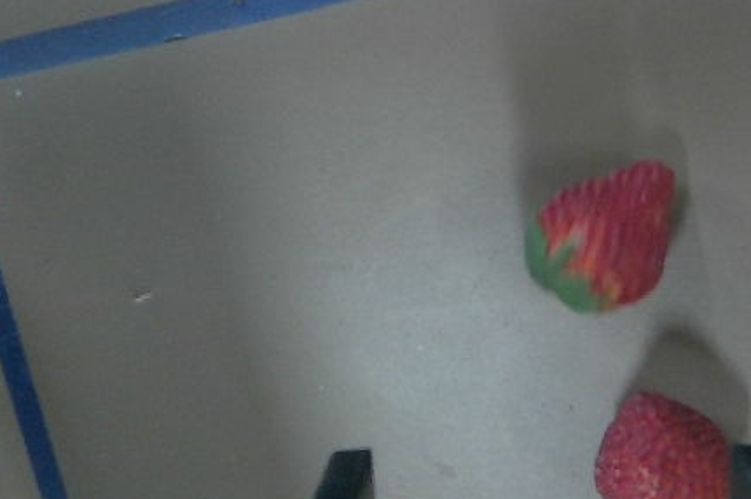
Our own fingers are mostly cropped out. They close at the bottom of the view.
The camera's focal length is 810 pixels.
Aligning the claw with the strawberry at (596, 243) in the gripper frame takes 1.2 cm right and 4.3 cm up.
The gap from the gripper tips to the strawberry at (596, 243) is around 5.4 cm.
